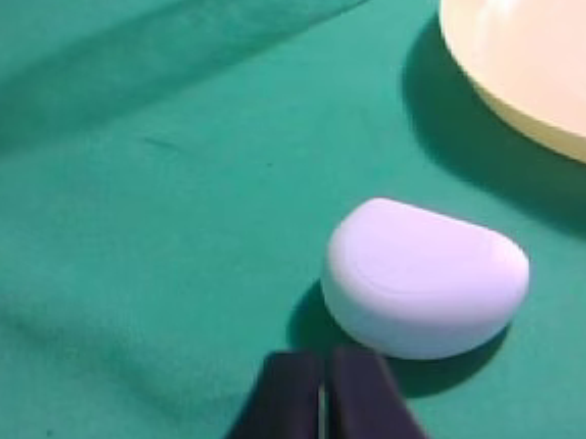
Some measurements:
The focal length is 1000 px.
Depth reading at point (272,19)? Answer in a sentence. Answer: It's about 0.437 meters away.
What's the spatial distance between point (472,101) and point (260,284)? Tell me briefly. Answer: Looks like 0.108 meters.
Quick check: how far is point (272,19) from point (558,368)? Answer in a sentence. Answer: They're about 0.219 meters apart.
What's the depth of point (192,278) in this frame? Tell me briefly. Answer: 0.339 meters.
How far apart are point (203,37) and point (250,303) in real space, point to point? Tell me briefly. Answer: About 0.159 meters.
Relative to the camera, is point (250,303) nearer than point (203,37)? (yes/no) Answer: yes
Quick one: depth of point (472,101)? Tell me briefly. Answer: Approximately 0.367 meters.
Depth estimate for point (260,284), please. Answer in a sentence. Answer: That's 0.329 meters.
